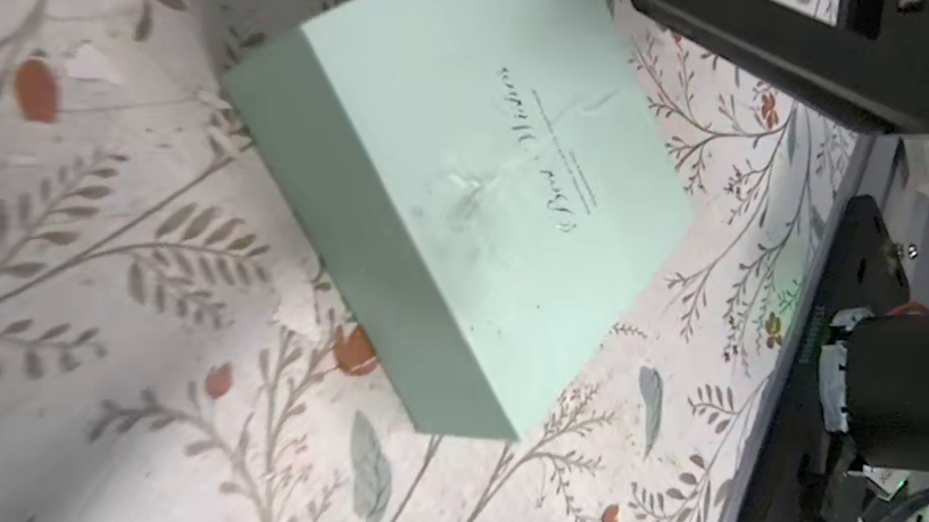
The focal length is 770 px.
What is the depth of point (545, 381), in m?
0.171
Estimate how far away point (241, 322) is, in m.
0.161
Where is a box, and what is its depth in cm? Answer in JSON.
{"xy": [444, 115], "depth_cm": 16.0}
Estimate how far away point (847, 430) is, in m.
0.321
